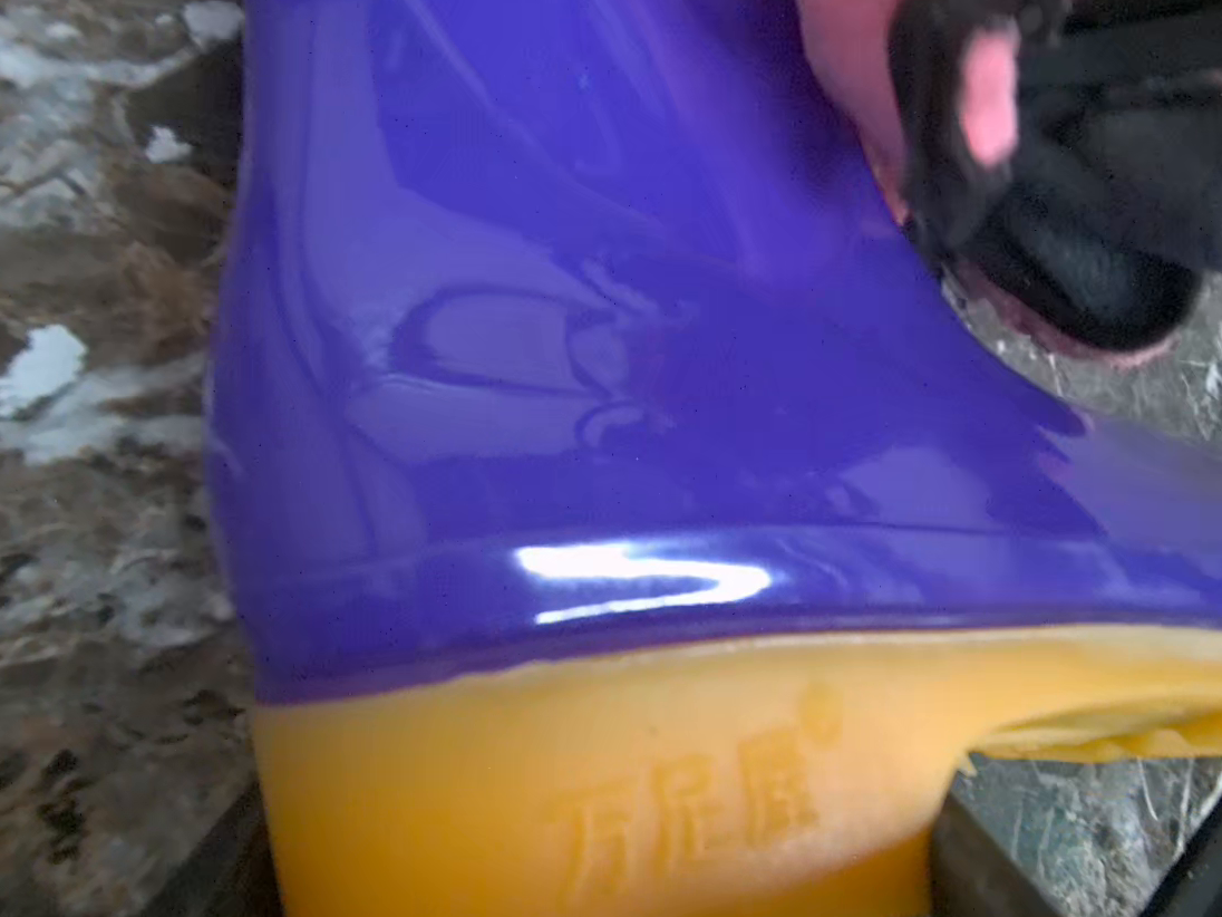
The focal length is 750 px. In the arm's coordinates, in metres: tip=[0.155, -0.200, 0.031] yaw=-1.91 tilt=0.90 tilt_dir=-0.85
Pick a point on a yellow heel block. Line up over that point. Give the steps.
Yellow heel block: pixel (560, 840)
Spot straight below the gripper: (583, 809)
Gap right in the picture ≈ -0.019 m
Gap up in the picture ≈ 0.005 m (as if seen from straight overhead; perspective puts the point's pixel below the landing spot)
Picture right, in the arm's axes = (cos(yaw), sin(yaw)) = (cos(-1.91), sin(-1.91)) = (-0.333, -0.943)
Picture up, in the arm's axes = (-sin(yaw), cos(yaw)) = (0.943, -0.333)
Move = gap right × picture right + gap up × picture up = -0.019 × (-0.333, -0.943) + 0.005 × (0.943, -0.333) = (0.011, 0.016) m
Target = tip + move = (0.155, -0.200) + (0.011, 0.016) = (0.166, -0.184) m
Length of the move = √(0.011² + 0.016²) = 0.019 m
Already lined up (within 0.02 m)? 0.019 < 0.02, so yes
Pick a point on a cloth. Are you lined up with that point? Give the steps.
Cloth: pixel (1079, 199)
Spot straight below the gripper: (583, 809)
Gap right in the picture ≈ 0.096 m
Gap up in the picture ≈ 0.094 m
Picture right, in the arm's axes = (cos(yaw), sin(yaw)) = (cos(-1.91), sin(-1.91)) = (-0.333, -0.943)
Picture up, in the arm's axes = (-sin(yaw), cos(yaw)) = (0.943, -0.333)
Move = gap right × picture right + gap up × picture up = 0.096 × (-0.333, -0.943) + 0.094 × (0.943, -0.333) = (0.057, -0.122) m
Target = tip + move = (0.155, -0.200) + (0.057, -0.122) = (0.212, -0.322) m
Length of the move = √(0.057² + (-0.122)²) = 0.135 m
Lined up (within 0.02 m)? 0.135 ≥ 0.02, so no
